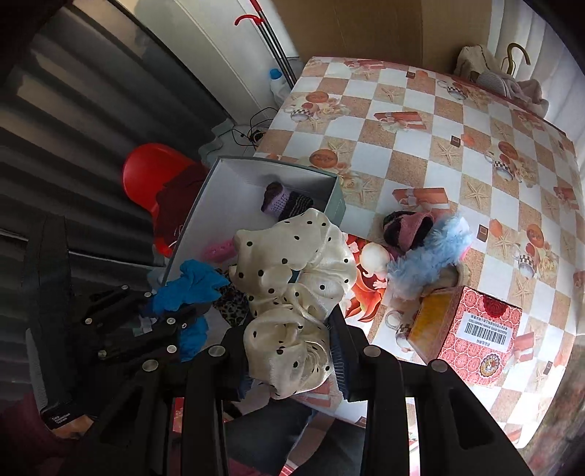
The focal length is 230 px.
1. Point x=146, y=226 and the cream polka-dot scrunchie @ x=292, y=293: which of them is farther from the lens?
point x=146, y=226
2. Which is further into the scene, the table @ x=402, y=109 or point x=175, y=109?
point x=175, y=109
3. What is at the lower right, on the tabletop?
It is a small patterned box with a white label on its side.
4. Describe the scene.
A black gripper is in front of a table covered with a checked cloth printed with shells and starfish. A bunched cream polka-dot fabric piece is in the foreground, in front of a white bin holding other soft items. More bunched fabric and a patterned box sit on the table, and a red object and some poles are off to the side.
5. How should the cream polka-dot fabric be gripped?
Gently pinch a bunched fold.
